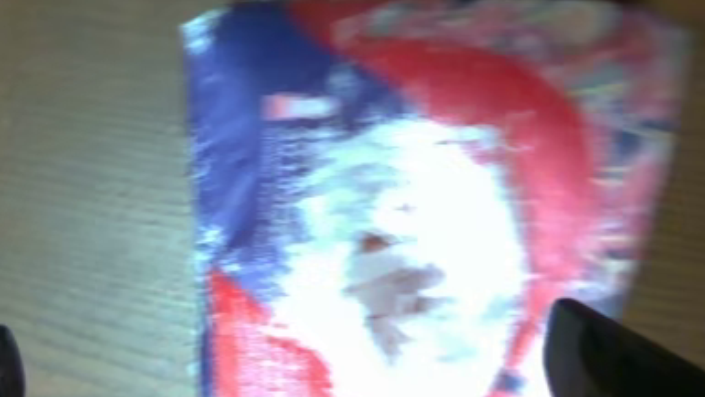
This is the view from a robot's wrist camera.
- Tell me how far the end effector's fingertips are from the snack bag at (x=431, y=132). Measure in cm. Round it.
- About 7 cm.
